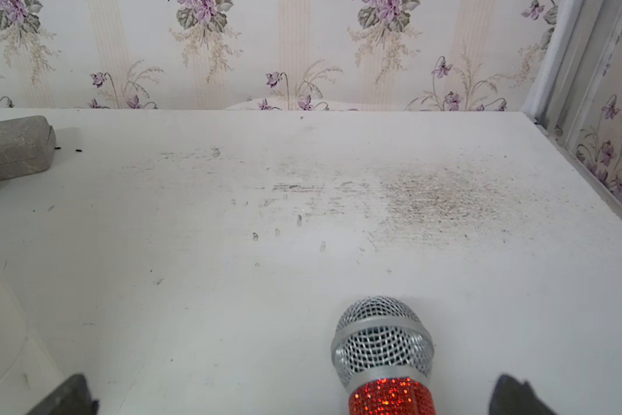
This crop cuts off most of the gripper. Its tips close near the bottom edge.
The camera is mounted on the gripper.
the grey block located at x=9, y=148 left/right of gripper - Left.
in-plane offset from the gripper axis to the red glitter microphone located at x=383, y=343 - Right: 46 mm; down: 63 mm.
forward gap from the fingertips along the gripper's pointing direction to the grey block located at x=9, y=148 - 281 mm.
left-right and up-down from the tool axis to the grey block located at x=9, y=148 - Left: 265 mm; down: 59 mm.
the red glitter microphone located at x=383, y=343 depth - 187 mm.
